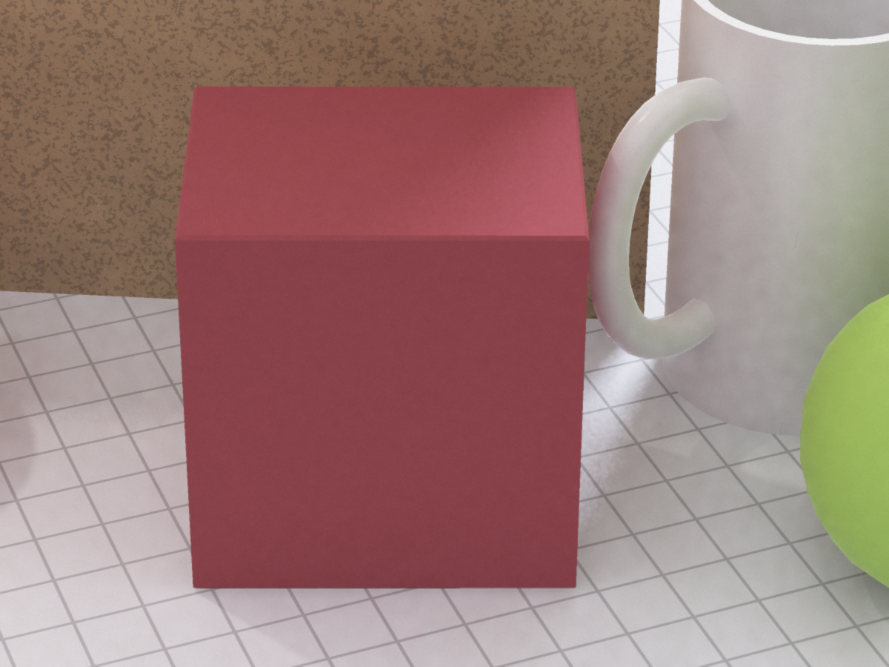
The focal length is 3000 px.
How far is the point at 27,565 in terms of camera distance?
0.702m

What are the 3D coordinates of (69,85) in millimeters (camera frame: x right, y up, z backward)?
(-96, 63, -763)

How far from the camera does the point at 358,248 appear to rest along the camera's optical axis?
2.108ft

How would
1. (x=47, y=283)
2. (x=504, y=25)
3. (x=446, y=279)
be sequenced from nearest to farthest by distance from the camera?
(x=446, y=279) → (x=504, y=25) → (x=47, y=283)

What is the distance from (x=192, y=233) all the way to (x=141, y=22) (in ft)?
0.411

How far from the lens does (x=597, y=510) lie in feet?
2.364

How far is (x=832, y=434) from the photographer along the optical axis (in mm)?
665

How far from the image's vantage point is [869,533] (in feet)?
2.172

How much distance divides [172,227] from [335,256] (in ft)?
0.489

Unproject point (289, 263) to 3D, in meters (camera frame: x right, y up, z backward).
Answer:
(-0.033, 0.015, -0.644)

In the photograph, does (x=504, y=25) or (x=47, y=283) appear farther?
(x=47, y=283)

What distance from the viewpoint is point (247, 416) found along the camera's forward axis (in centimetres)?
66.7

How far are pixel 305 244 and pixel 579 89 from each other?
134 mm

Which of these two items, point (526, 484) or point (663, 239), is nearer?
point (526, 484)

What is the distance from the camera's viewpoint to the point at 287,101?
0.690m

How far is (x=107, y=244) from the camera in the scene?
78.9 centimetres

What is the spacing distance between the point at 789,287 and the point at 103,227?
0.606ft
